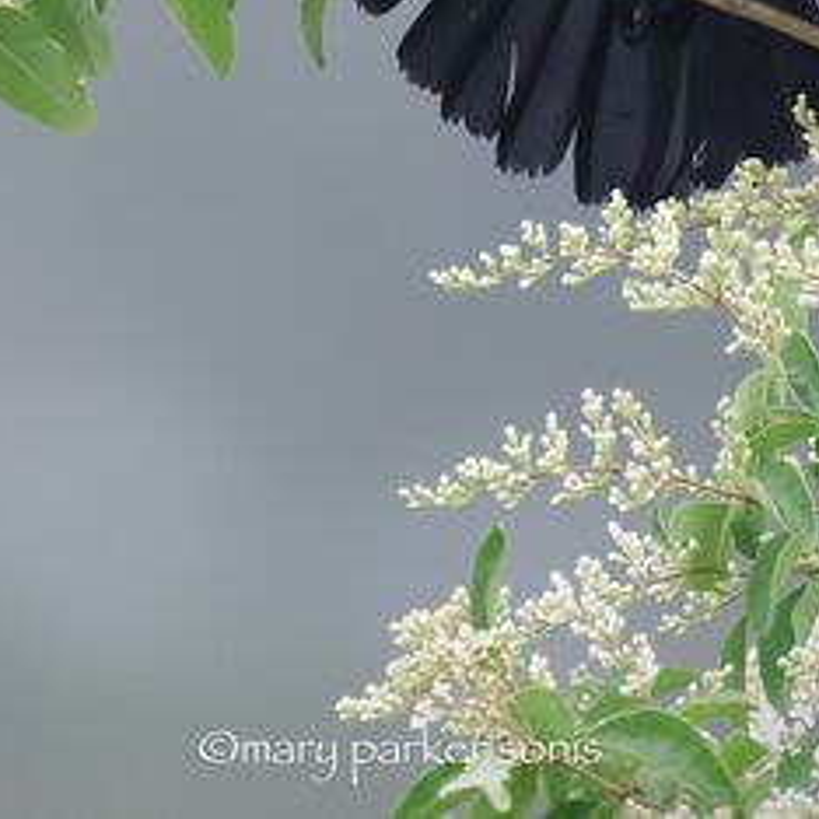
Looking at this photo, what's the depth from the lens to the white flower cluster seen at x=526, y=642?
Around 94.7 cm.
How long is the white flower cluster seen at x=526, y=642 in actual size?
About 8.5 cm, I think.
